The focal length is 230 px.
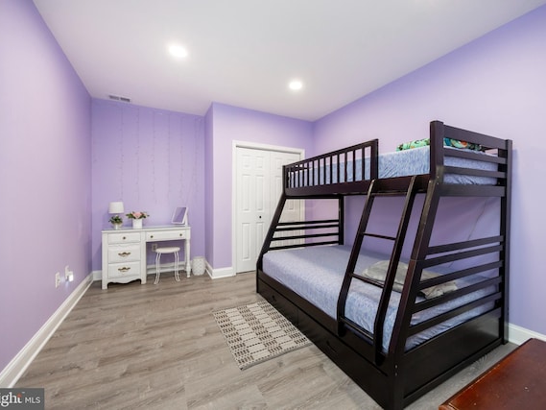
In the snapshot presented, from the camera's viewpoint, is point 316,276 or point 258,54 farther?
point 258,54

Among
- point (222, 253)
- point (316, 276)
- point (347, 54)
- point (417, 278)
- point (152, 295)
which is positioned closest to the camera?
point (417, 278)

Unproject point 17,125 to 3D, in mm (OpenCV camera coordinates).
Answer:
(-1728, -544, 1663)

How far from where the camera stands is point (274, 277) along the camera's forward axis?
2458 millimetres

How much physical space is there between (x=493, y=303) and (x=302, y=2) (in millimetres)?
2731

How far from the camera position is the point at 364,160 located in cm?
186

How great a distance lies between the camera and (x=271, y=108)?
3.60 meters

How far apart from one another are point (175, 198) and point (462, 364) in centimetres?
389

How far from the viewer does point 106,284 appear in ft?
10.1

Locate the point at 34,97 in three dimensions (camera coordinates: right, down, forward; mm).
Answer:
(-1830, -830, 1874)

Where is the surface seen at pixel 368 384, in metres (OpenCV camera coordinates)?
(0.57, 1.05, 1.30)

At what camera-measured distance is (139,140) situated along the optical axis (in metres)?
3.63

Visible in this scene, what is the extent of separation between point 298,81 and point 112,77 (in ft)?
7.22

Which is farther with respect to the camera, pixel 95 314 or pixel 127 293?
pixel 127 293

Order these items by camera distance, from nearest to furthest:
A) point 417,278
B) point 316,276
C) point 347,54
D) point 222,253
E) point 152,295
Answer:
point 417,278
point 316,276
point 347,54
point 152,295
point 222,253

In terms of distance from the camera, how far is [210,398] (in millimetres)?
1354

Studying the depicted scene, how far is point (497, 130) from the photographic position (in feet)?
6.04

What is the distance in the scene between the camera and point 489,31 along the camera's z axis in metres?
1.85

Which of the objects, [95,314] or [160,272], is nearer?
[95,314]

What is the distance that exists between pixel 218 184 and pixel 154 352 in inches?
86.3

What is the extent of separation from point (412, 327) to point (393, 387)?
0.31m

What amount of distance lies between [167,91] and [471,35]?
3346 mm

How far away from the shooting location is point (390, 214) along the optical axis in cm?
272
